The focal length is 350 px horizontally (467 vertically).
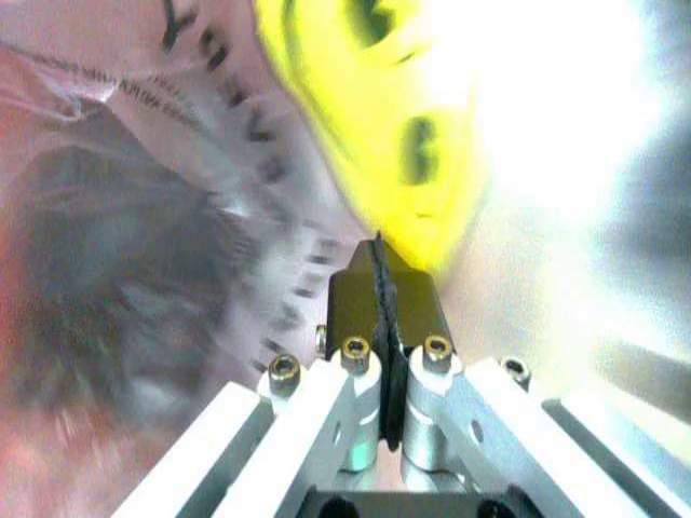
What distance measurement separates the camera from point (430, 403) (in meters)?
0.088

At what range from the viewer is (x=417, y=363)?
0.092 metres

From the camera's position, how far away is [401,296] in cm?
11.6

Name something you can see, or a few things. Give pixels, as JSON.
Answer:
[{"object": "bag film", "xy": [357, 107]}]
